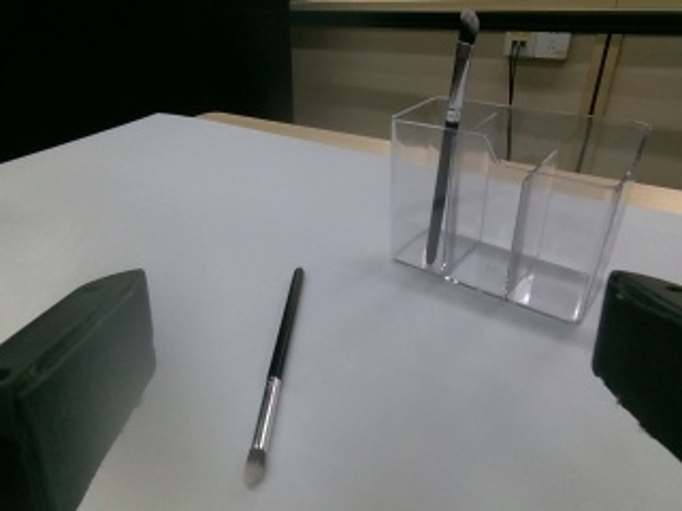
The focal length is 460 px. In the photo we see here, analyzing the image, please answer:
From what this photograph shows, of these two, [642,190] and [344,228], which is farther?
[642,190]

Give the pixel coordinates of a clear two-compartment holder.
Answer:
(512, 209)

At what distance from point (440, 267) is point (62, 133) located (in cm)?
96.2

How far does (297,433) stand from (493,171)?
0.166 metres

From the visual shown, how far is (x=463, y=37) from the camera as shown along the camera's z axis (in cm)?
22.9

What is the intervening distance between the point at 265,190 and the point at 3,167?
1.127ft

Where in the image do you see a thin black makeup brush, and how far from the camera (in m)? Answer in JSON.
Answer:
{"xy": [275, 369], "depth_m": 0.237}

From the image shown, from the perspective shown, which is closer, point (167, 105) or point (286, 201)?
point (286, 201)

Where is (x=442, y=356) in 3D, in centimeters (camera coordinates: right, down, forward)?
(5.4, 5.4, 24.7)

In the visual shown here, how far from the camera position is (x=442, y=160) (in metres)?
0.266

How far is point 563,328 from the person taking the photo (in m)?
0.261

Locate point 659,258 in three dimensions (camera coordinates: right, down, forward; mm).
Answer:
(215, 2, 314)

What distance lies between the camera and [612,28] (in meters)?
0.918

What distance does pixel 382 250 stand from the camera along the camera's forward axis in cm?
34.1

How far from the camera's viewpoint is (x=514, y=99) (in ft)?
4.680

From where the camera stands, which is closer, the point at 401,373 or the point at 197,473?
the point at 197,473

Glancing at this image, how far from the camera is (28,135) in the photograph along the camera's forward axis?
90.7 cm

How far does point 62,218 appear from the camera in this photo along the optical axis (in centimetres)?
40.9

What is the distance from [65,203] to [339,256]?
0.286m
